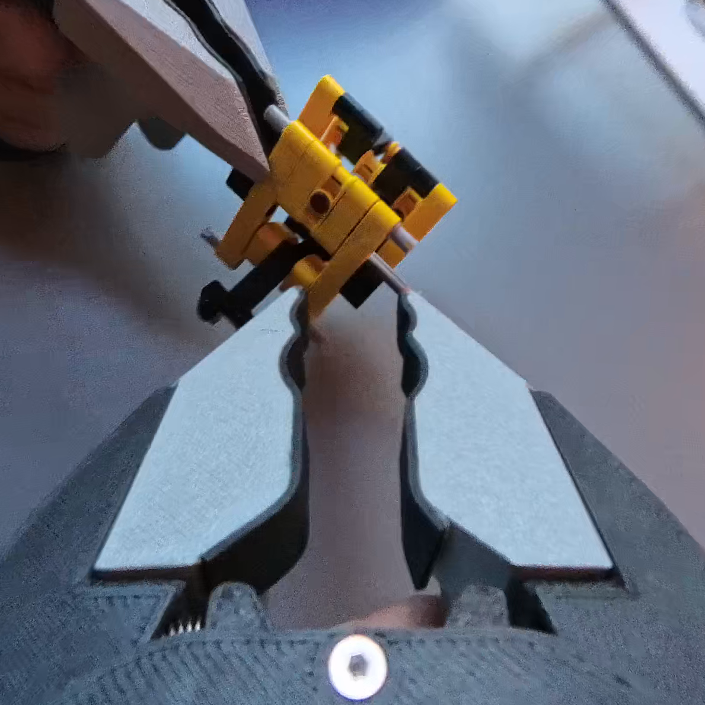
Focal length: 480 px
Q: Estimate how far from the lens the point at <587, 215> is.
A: 245 mm.
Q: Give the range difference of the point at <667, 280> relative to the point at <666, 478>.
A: 36 mm.
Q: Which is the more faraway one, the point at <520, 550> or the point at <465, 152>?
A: The point at <465, 152>.
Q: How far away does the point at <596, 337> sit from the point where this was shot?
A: 220 mm.
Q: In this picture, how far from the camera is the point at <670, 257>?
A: 241 mm.
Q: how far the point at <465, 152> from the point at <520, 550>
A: 231 mm.
